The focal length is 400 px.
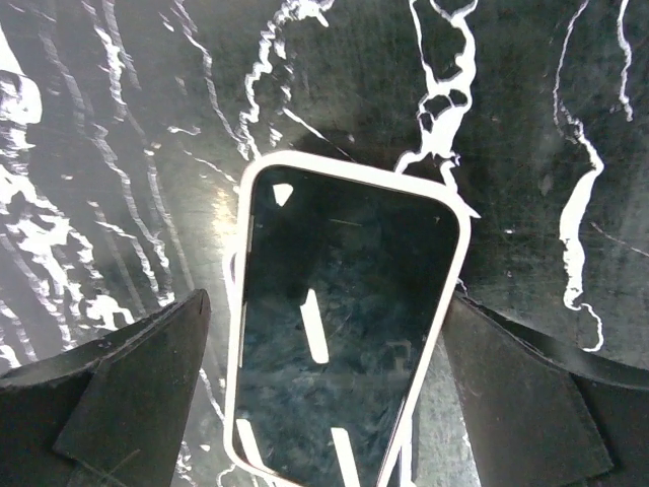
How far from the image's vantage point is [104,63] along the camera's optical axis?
161 mm

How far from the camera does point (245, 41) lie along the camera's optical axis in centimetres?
14.0

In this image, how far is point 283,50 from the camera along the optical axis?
13.7 centimetres

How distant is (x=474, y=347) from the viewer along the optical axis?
114 millimetres

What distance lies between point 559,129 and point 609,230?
0.121 ft

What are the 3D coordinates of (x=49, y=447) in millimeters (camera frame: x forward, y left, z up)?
(64, 46, -33)

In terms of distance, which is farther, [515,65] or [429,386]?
[429,386]

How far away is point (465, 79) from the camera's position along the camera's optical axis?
12.2 cm

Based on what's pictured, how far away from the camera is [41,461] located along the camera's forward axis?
0.064 metres

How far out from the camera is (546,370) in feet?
0.252

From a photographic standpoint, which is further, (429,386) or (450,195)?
(429,386)

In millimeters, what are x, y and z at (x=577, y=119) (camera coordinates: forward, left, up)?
(117, -74, 38)

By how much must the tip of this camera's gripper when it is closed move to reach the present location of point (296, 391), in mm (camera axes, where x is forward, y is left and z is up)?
(10, 11, -38)

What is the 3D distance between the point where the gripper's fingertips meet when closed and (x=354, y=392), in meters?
0.038

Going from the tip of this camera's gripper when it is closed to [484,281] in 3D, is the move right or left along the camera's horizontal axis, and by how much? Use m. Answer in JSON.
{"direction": "right", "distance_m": 0.059}

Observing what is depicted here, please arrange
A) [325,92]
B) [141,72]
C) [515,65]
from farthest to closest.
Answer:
[141,72] → [325,92] → [515,65]

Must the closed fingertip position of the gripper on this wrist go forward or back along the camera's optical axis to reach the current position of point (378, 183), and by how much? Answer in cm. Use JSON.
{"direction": "back", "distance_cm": 2.6}

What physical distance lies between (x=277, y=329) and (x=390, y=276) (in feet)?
0.161

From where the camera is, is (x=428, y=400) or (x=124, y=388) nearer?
(x=124, y=388)

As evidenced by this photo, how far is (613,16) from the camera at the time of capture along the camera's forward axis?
10.6 cm

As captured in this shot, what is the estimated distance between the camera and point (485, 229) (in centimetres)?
13.8

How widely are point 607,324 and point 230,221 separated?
14.8cm

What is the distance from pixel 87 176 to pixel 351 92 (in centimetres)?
13.4

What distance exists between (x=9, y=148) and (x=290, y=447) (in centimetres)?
20.1

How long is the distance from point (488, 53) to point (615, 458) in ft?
0.352

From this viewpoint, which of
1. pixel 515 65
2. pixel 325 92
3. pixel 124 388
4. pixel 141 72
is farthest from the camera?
pixel 141 72

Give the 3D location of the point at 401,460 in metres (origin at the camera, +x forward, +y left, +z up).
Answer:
(0.183, -0.034, -0.099)
